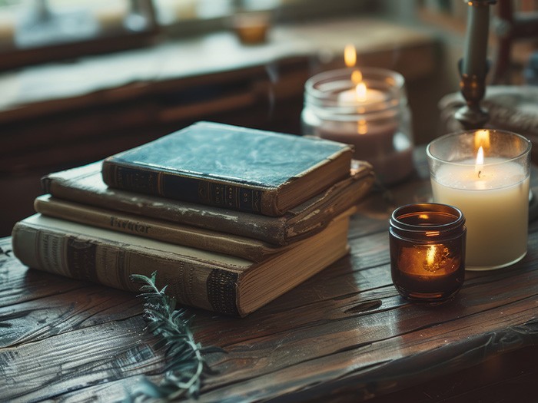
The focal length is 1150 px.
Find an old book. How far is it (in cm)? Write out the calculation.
Pixel: (175, 262)
Opposite edges: (14, 249), (346, 253)
Span in the image = sqrt((346 - 14)^2 + (253 - 249)^2) = 332 px
Real span: about 24.9 cm
Distance from the camera = focal length * real span / span in the image = 1150 * 24.9 / 332 = 86.2 cm
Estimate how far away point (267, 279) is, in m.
0.83
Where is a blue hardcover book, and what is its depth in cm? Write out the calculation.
Pixel: (231, 168)
Opposite edges: (102, 168), (349, 168)
Span in the image = 349 - 102 = 247 px
Real span: about 18.7 cm
Distance from the camera = focal length * real span / span in the image = 1150 * 18.7 / 247 = 87.1 cm
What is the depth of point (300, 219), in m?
0.82
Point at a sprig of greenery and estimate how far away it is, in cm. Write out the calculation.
Pixel: (174, 342)
Opposite edges: (154, 272), (189, 396)
Span in the image = sqrt((189 - 154)^2 + (396 - 272)^2) = 129 px
Real span: about 8.8 cm
Distance from the camera = focal length * real span / span in the image = 1150 * 8.8 / 129 = 78.4 cm
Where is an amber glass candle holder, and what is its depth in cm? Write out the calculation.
Pixel: (427, 251)
Opposite edges: (426, 203), (428, 302)
Span in the image = sqrt((428 - 426)^2 + (302 - 203)^2) = 99 px
Real span: about 7.0 cm
Distance from the camera = focal length * real span / span in the image = 1150 * 7.0 / 99 = 81.3 cm
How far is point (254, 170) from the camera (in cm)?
85.1
